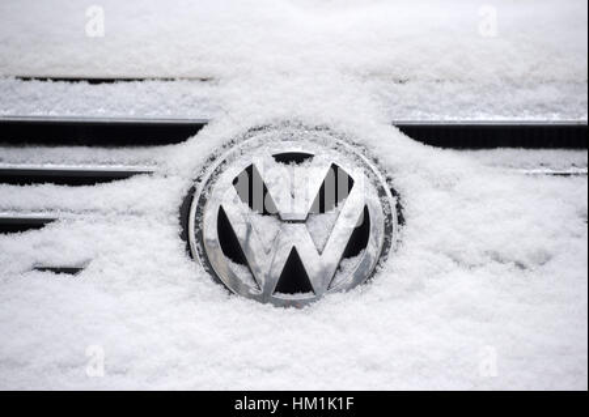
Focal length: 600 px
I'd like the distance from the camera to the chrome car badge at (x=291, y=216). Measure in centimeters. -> Around 38.1 cm
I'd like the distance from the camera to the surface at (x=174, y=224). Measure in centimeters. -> Around 38.7 cm
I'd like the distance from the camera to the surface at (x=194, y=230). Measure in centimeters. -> Around 38.6 cm
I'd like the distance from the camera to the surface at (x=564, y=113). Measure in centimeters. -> Around 38.1 cm
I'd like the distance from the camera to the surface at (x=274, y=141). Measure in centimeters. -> Around 38.7 cm
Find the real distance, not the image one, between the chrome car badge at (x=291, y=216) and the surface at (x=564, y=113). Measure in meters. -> Around 0.186 m
